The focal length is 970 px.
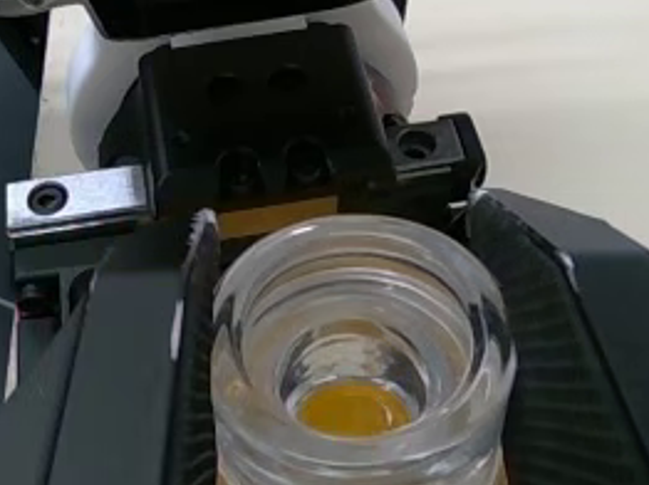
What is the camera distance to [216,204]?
0.134 metres

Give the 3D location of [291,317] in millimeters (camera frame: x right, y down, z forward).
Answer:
(-3, 7, 93)

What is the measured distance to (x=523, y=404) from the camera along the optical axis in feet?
0.273

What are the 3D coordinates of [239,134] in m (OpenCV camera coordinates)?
(-0.012, -0.016, 0.138)

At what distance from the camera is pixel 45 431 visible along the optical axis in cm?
6.4

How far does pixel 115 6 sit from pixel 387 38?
6.4 centimetres

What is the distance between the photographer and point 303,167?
0.140 m

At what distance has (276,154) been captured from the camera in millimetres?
138

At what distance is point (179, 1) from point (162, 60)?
0.099ft

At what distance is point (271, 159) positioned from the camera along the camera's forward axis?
5.41 inches

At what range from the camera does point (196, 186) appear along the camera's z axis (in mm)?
135

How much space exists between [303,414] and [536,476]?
0.075ft

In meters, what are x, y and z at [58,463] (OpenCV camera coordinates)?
(-0.017, 0.014, 0.061)

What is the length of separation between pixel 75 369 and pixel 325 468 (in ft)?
0.081

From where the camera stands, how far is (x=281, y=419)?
0.276 feet

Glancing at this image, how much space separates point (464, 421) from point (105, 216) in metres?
0.072

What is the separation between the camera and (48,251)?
0.136m

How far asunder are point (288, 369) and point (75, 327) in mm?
25

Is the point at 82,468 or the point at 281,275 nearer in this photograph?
the point at 82,468
